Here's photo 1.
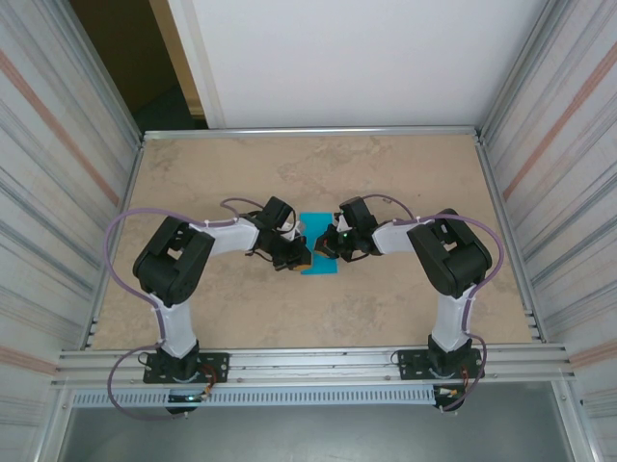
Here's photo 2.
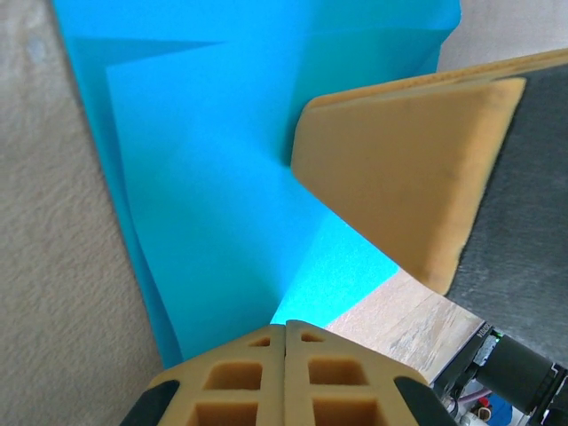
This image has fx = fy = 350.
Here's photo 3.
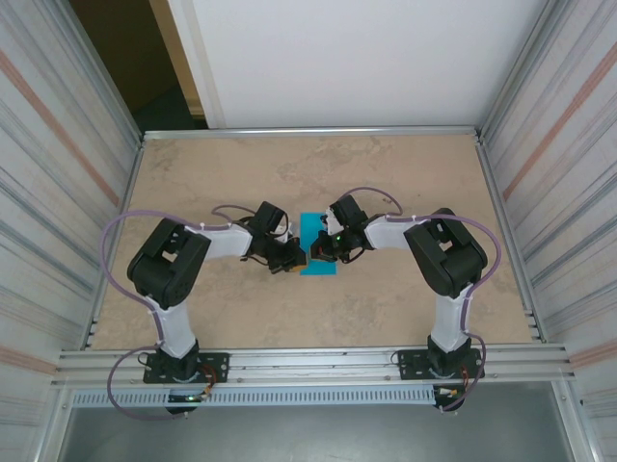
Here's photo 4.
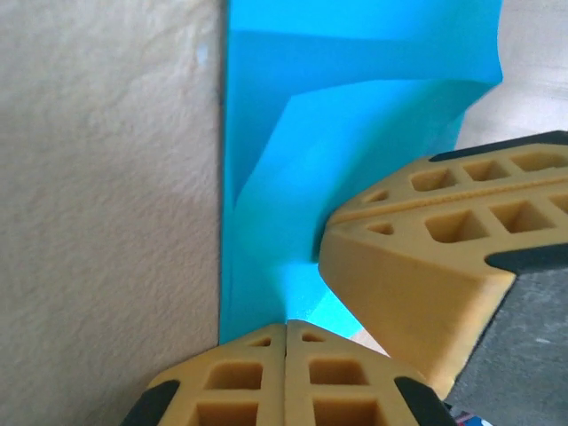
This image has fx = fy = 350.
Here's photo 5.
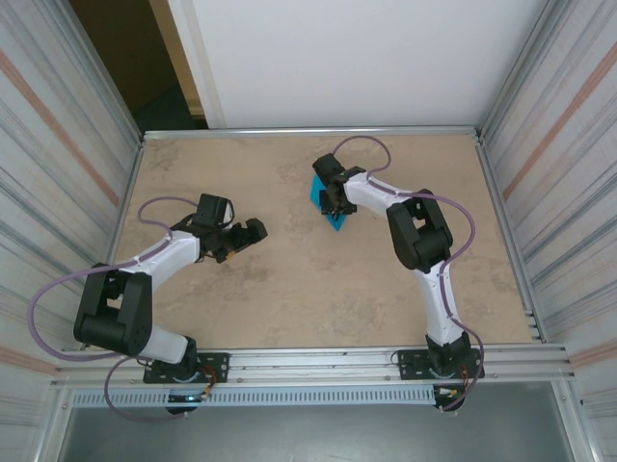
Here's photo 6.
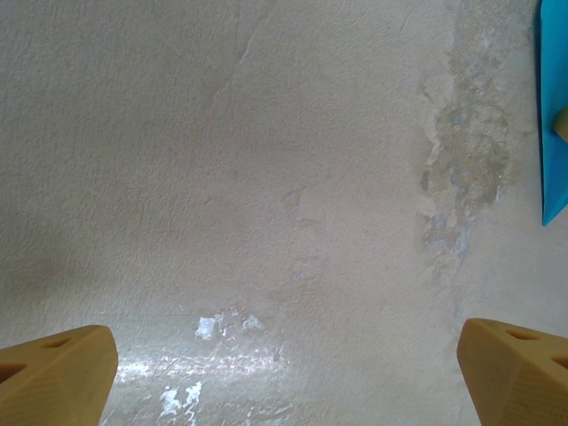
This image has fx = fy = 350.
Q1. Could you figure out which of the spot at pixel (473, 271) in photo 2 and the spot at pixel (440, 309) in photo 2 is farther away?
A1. spot at pixel (440, 309) in photo 2

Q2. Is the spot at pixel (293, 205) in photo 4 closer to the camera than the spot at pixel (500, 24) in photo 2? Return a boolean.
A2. True

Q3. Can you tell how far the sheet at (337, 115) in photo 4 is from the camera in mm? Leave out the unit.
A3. 71

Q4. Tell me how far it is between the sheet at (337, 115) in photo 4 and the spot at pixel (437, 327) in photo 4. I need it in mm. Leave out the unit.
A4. 46

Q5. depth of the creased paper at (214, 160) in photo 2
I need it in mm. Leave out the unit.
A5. 67

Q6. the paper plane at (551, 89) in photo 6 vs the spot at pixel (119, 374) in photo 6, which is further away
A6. paper plane at (551, 89) in photo 6

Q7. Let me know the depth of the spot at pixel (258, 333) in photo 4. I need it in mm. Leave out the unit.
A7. 83

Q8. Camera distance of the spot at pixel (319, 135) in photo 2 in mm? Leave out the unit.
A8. 70

